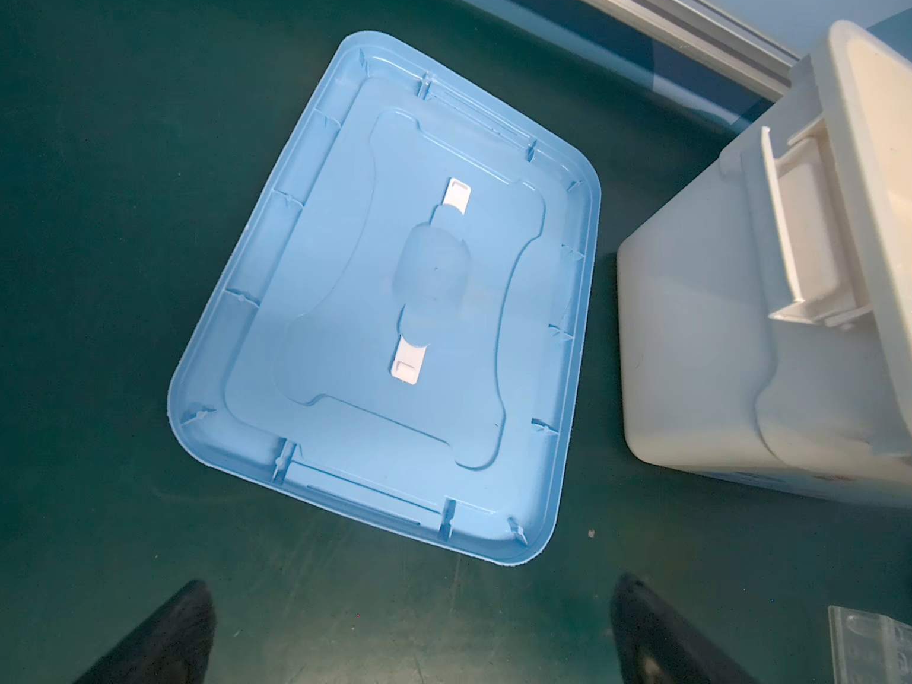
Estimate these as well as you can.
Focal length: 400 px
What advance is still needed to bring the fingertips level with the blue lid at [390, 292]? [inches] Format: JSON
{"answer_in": 7.9}
